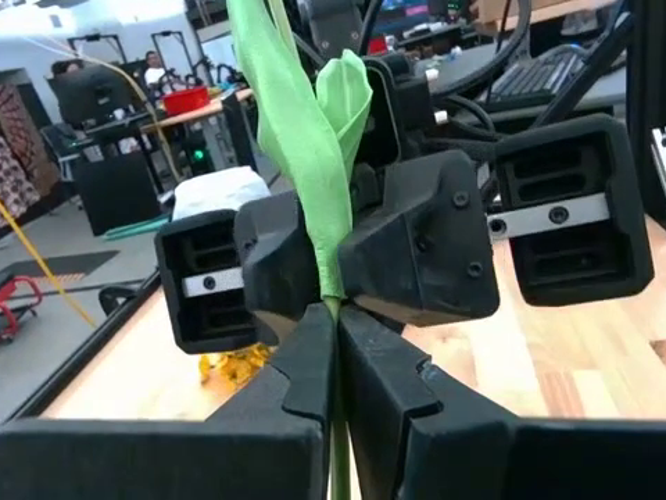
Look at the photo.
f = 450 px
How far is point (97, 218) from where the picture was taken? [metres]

From the lens, point (97, 218) is about 4.08 metres away.

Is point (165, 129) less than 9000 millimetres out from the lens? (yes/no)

Yes.

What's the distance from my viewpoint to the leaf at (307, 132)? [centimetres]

Relative to the camera, the leaf at (307, 132) sits at a depth of 12 centimetres.

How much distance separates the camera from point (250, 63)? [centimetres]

Point (250, 63) sits 12 centimetres from the camera.

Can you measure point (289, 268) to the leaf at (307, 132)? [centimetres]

Measured in 3D, the distance from point (289, 268) to the leaf at (307, 132) is 4 centimetres.

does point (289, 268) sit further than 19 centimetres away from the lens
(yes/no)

No.

